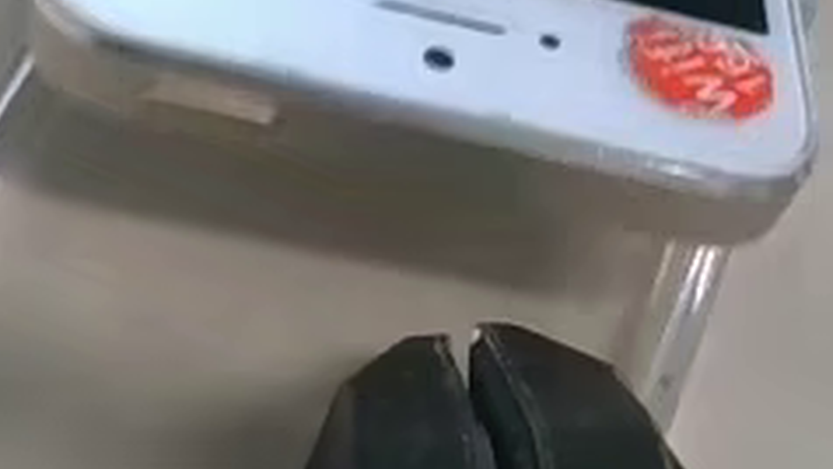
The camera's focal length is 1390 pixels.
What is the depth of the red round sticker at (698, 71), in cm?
9.5
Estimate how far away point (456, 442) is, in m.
0.084
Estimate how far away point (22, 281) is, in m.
0.106
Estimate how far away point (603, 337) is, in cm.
10.9
